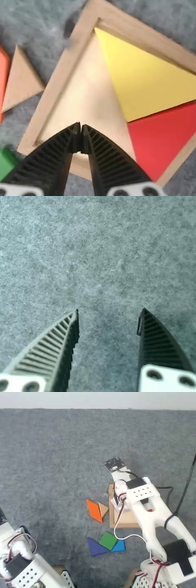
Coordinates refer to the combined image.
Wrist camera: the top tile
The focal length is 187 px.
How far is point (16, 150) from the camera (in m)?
0.158
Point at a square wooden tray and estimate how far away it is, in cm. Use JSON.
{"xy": [59, 81], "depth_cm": 13.5}
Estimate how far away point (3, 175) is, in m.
0.155
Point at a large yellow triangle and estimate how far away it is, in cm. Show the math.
Position in the image: (144, 81)
Endpoints: (127, 121), (157, 57)
Size in the image = √((157 - 127)² + (121 - 57)²) = 71 px
Physical size ≈ 5.1 cm
Distance from the camera = focal length × physical size / size in the image = 187 × 5.1 / 71 = 13.4 cm
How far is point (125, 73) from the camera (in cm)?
13.0
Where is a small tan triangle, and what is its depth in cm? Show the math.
Position in the image: (20, 81)
Endpoints: (7, 78), (44, 87)
Size in the image = √((44 - 7)² + (87 - 78)²) = 38 px
Physical size ≈ 2.6 cm
Distance from the camera = focal length × physical size / size in the image = 187 × 2.6 / 38 = 12.8 cm
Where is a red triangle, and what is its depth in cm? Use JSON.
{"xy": [164, 137], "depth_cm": 14.7}
